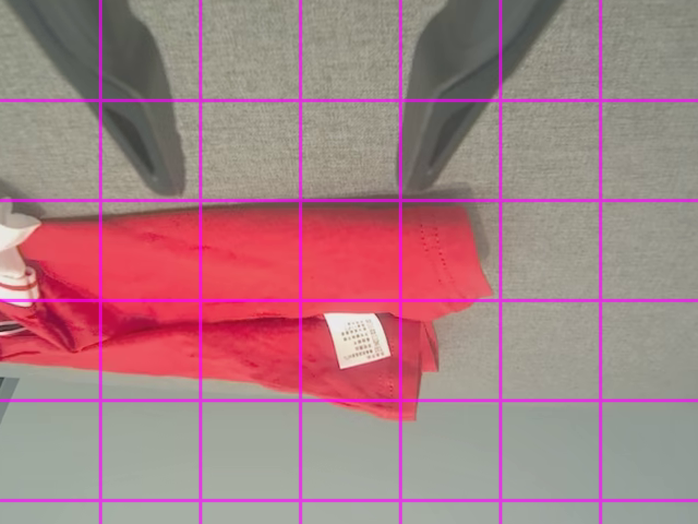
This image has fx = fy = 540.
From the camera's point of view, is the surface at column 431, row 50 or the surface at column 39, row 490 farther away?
The surface at column 39, row 490, by depth.
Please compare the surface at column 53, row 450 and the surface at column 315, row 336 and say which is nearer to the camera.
Closer: the surface at column 315, row 336
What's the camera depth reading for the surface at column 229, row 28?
I'd say 6.4 inches.
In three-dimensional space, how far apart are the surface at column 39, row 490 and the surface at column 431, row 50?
They're about 31.3 inches apart.
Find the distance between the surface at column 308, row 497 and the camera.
25.8 inches.
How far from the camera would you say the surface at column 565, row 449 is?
Looks like 26.9 inches.
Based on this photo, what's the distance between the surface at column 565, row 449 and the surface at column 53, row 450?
Best guess: 26.1 inches.
